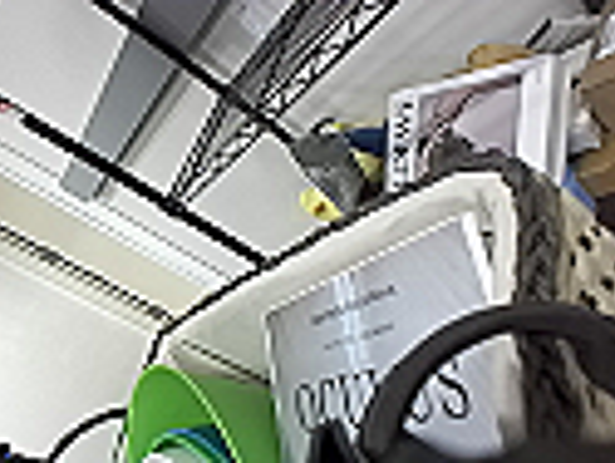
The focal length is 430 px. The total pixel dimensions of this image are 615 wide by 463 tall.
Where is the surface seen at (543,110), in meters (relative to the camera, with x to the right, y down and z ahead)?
(0.283, -0.145, 0.532)

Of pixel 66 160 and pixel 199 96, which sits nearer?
pixel 199 96

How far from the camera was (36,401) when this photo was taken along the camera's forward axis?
8.149ft

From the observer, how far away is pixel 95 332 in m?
2.736

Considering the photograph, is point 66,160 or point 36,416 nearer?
point 66,160

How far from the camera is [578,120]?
0.557m

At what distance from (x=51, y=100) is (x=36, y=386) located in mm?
2045

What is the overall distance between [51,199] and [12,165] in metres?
0.193

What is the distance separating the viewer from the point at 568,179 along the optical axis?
56.5 centimetres

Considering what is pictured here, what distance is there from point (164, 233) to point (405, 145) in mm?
1260

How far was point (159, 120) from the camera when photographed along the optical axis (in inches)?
46.42

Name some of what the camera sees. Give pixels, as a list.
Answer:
- white printed sheet (386, 332)

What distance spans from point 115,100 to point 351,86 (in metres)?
0.637

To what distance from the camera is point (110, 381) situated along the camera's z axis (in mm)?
2763

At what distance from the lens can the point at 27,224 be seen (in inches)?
99.25

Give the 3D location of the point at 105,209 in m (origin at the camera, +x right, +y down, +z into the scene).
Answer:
(-0.792, -0.087, 1.645)

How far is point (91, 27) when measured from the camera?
97.0cm

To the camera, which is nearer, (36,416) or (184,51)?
(184,51)
